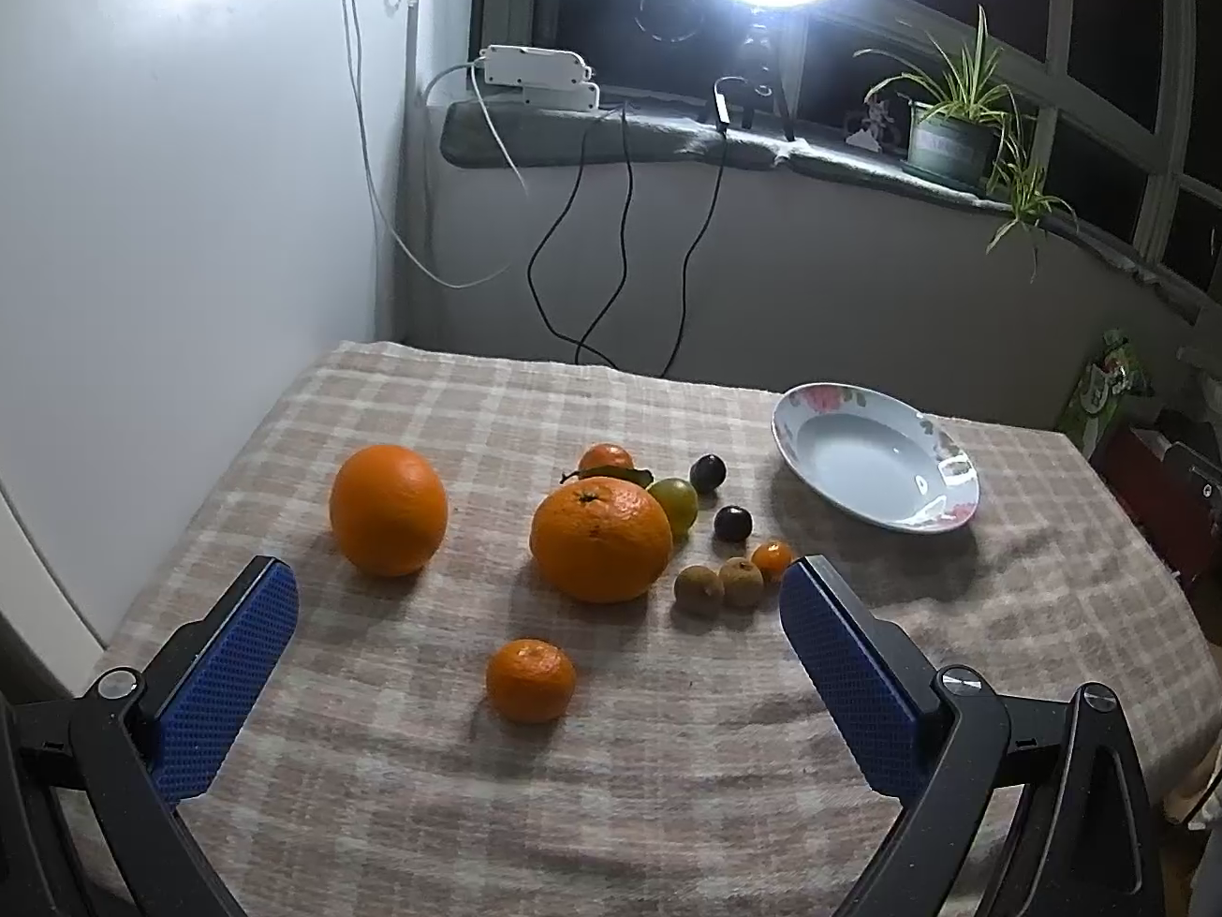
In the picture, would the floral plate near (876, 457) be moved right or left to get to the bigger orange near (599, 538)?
left
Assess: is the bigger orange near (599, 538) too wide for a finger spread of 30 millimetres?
Yes
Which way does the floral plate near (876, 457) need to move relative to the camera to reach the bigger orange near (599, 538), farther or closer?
closer
